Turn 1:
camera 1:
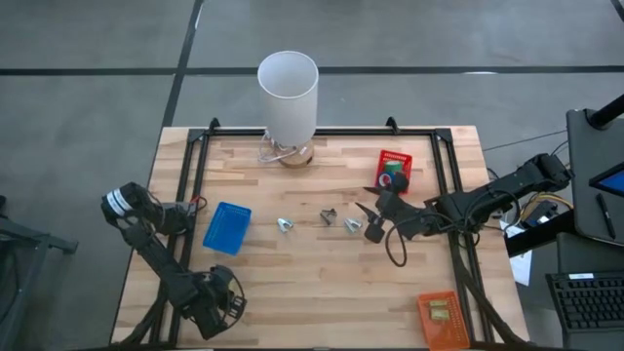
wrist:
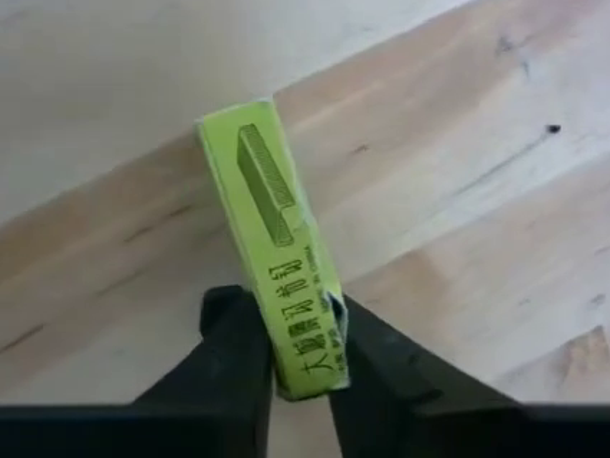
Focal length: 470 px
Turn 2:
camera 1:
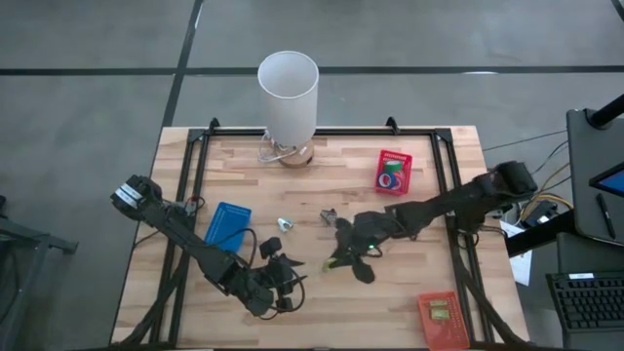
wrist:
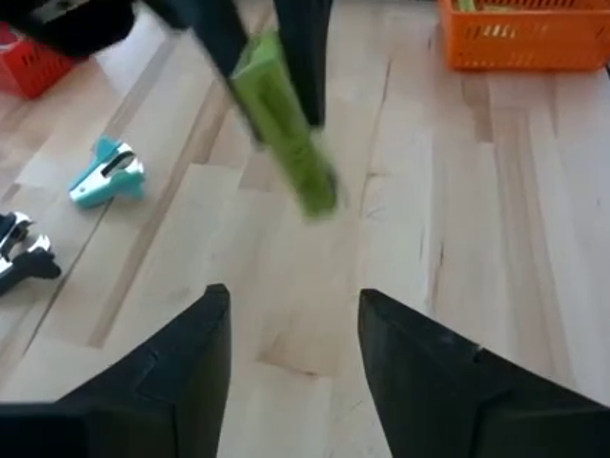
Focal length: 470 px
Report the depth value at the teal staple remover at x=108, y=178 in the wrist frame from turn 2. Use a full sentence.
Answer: The depth of the teal staple remover at x=108, y=178 in the wrist frame from turn 2 is 12.3 inches.
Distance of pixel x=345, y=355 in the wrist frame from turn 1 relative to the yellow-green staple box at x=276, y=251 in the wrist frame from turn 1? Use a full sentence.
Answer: The distance separating the yellow-green staple box at x=276, y=251 in the wrist frame from turn 1 and pixel x=345, y=355 in the wrist frame from turn 1 is roughly 0.9 inches.
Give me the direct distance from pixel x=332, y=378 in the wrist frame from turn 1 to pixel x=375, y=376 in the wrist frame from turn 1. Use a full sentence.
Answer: The segment joining pixel x=332, y=378 in the wrist frame from turn 1 and pixel x=375, y=376 in the wrist frame from turn 1 has a length of 0.5 inches.
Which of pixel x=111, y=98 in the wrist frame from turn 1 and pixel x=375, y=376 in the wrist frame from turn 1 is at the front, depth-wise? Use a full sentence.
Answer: Of pixel x=111, y=98 in the wrist frame from turn 1 and pixel x=375, y=376 in the wrist frame from turn 1, the shallower in depth is pixel x=375, y=376 in the wrist frame from turn 1.
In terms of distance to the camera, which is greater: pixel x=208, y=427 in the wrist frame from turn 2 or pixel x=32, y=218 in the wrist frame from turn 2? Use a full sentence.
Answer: Comparing pixel x=32, y=218 in the wrist frame from turn 2 and pixel x=208, y=427 in the wrist frame from turn 2, the more distant object is pixel x=32, y=218 in the wrist frame from turn 2.
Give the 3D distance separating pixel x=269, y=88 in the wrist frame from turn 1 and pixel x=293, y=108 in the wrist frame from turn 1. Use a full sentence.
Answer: The estimated distance from pixel x=293, y=108 in the wrist frame from turn 1 to pixel x=269, y=88 in the wrist frame from turn 1 is 0.3 inches.
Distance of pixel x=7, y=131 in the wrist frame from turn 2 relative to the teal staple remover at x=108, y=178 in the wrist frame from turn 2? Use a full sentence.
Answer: The distance from the teal staple remover at x=108, y=178 in the wrist frame from turn 2 to pixel x=7, y=131 in the wrist frame from turn 2 is 5.5 inches.
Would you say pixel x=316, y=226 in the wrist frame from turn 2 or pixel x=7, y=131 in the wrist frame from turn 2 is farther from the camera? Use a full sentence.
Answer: When pixel x=316, y=226 in the wrist frame from turn 2 and pixel x=7, y=131 in the wrist frame from turn 2 are compared by camera distance, the farther is pixel x=7, y=131 in the wrist frame from turn 2.
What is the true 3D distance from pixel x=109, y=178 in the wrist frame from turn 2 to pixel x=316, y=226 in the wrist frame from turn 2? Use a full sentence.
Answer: Taking depth into account, pixel x=109, y=178 in the wrist frame from turn 2 and pixel x=316, y=226 in the wrist frame from turn 2 are 5.8 inches apart.
